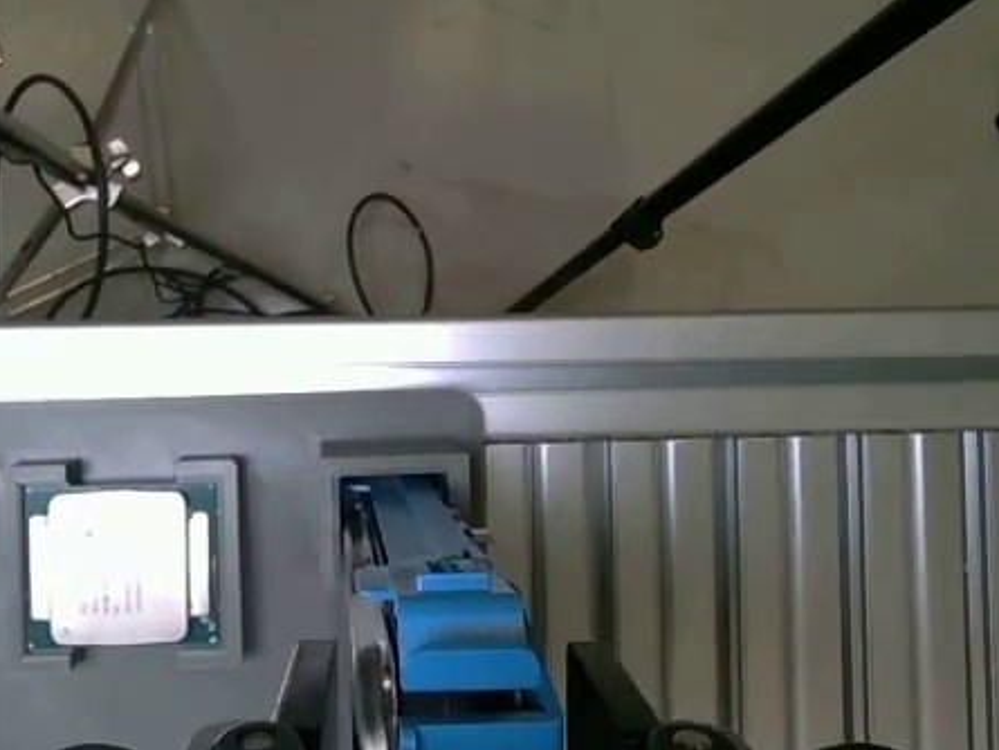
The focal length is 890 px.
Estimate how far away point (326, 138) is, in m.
1.105
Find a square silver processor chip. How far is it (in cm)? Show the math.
Pixel: (122, 562)
Opposite edges: (30, 568), (209, 568)
Apparent span = 209 - 30 = 179 px
Real span: about 4.9 cm
Distance from the camera = focal length * real span / apparent span = 890 * 4.9 / 179 = 24.4 cm
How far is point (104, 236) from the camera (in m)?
0.717
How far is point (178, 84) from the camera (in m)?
1.097
